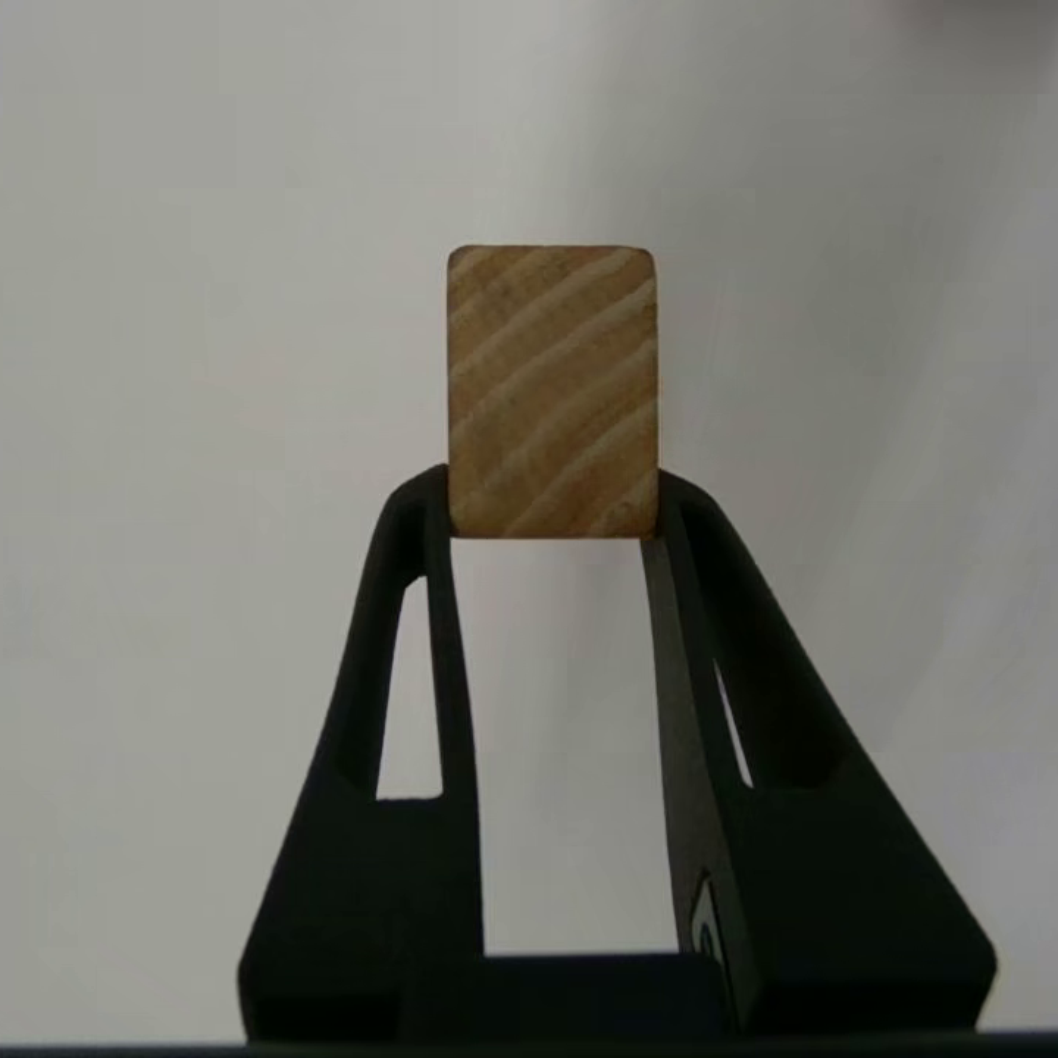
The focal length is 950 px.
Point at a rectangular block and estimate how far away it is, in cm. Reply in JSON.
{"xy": [548, 303], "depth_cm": 10.7}
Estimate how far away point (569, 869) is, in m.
0.320
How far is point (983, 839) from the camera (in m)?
0.286
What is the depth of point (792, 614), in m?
0.261
